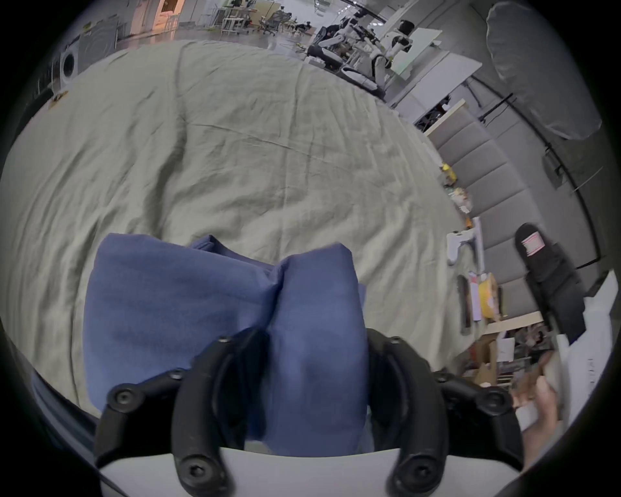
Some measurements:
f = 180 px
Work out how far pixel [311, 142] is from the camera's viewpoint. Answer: Looks like 250mm.
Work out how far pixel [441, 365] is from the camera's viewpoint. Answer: Looks like 236mm.
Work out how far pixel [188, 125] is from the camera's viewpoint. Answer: Looks like 161mm.
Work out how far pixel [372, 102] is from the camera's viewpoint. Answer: Looks like 561mm.
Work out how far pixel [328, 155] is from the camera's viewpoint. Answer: Looks like 256mm.
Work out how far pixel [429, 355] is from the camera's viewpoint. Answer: Looks like 227mm.
